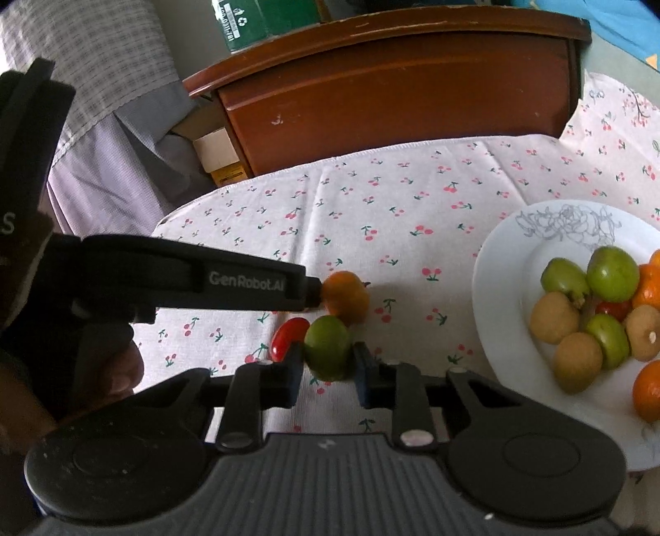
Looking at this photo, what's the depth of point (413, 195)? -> The depth is 26.9 centimeters.
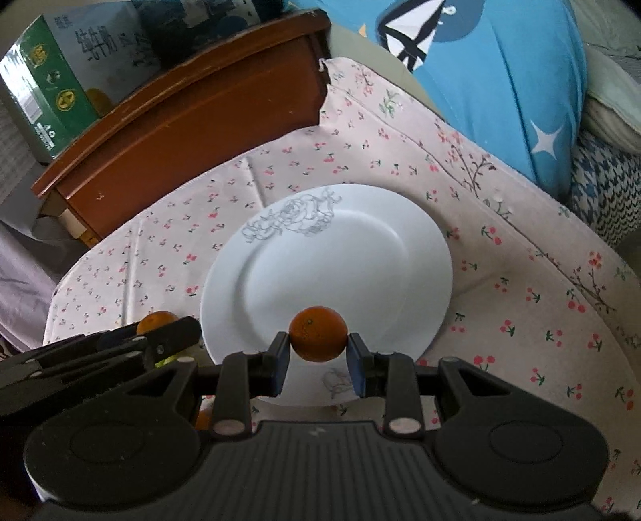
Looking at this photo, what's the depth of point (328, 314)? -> The depth is 14.0 centimeters.
